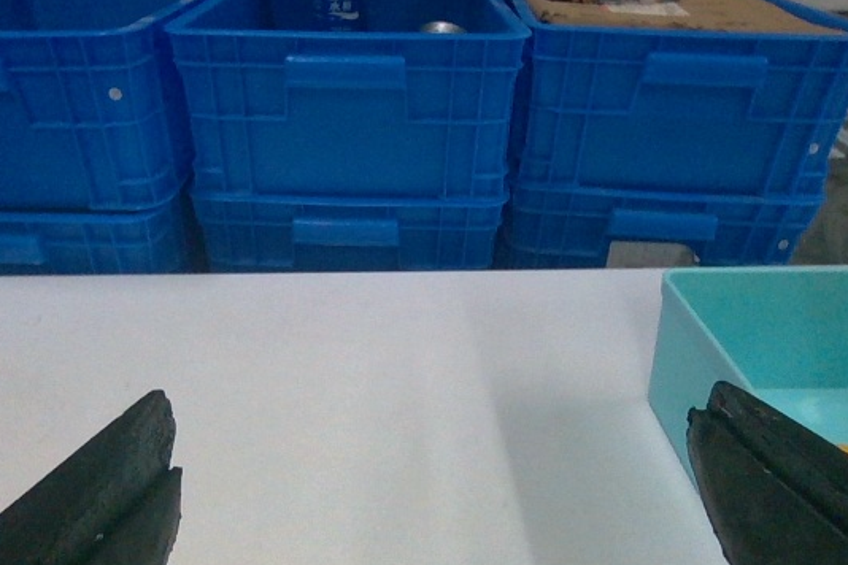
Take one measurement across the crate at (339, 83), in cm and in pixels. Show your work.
Physical size ≈ 29.1 cm
Edge pixels: (185, 83), (513, 83)
Size in the image = 513 - 185 = 328 px
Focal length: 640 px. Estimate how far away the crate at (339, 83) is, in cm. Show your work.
Depth = focal length × physical size / size in the image = 640 × 29.1 / 328 = 56.8 cm
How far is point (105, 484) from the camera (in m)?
0.08
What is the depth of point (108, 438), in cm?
8.5
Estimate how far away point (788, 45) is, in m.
0.57
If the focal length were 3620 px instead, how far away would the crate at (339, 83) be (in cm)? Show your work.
Depth = focal length × physical size / size in the image = 3620 × 29.1 / 328 = 321.2 cm
